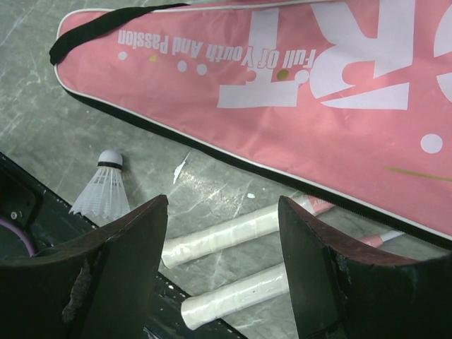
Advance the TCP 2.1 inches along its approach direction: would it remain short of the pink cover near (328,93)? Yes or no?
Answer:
Yes.
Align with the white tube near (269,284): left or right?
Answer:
Right.
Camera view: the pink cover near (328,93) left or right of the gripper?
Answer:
Right.
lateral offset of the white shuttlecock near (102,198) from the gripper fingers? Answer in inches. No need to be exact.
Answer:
Left 5 inches.
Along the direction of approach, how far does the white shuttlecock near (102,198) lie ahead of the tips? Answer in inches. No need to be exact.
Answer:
3 inches.
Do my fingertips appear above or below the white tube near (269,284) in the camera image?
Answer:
Above.
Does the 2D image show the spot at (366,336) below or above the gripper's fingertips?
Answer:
Below.
